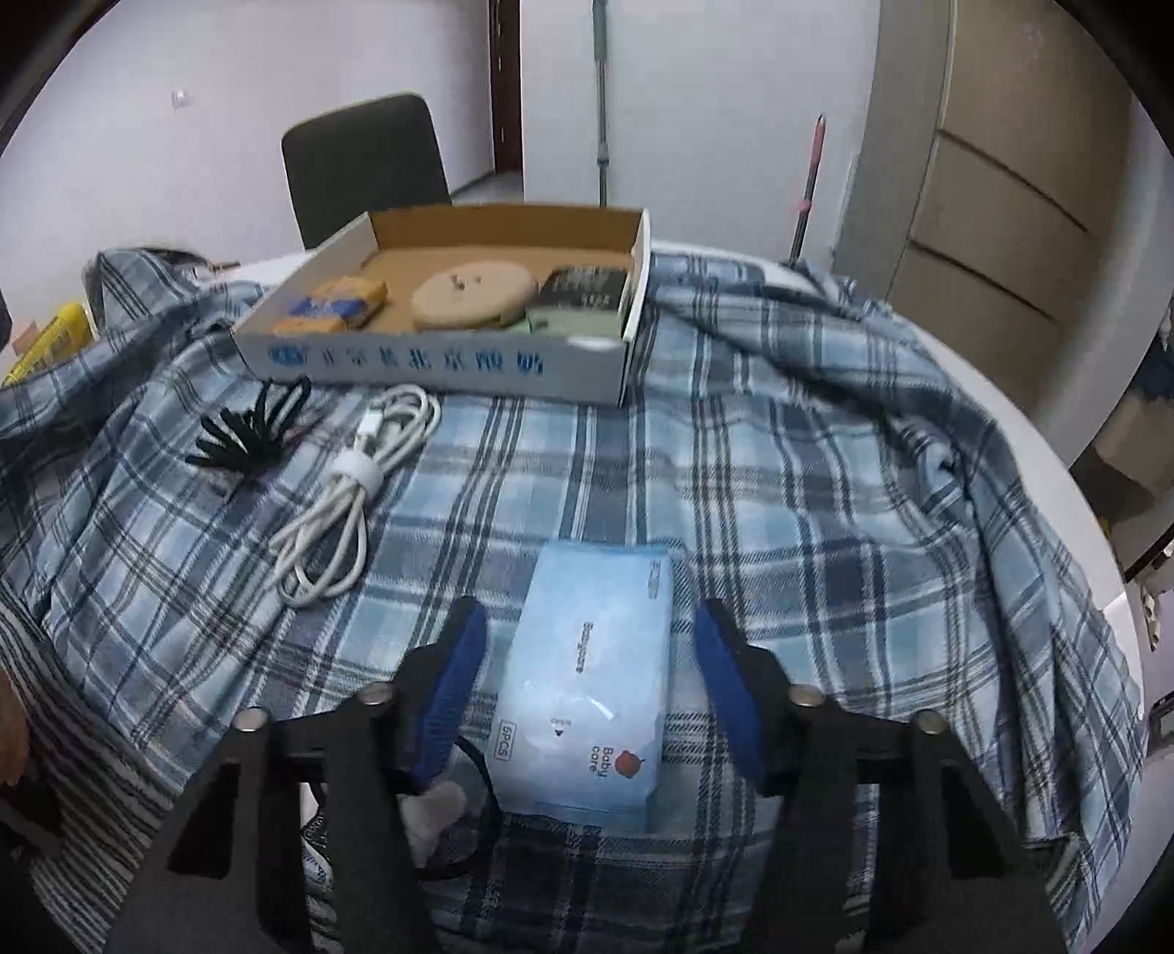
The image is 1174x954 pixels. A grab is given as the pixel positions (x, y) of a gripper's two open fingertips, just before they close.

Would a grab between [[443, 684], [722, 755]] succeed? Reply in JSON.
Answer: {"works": true}

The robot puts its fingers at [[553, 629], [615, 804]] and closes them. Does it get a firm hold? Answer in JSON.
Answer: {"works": false, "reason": "too_narrow"}

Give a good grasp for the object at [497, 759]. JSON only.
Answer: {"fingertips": [[479, 657], [699, 690]]}

